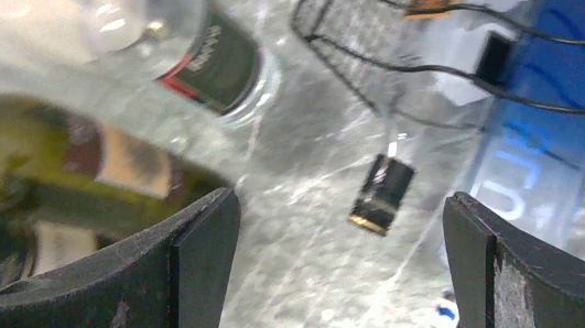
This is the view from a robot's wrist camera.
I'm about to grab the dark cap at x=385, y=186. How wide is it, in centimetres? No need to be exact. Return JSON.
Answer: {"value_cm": 3}
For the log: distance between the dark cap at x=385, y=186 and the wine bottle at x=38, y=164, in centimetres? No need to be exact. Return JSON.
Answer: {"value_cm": 21}
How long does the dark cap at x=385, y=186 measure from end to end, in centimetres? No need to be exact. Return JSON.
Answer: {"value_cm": 5}
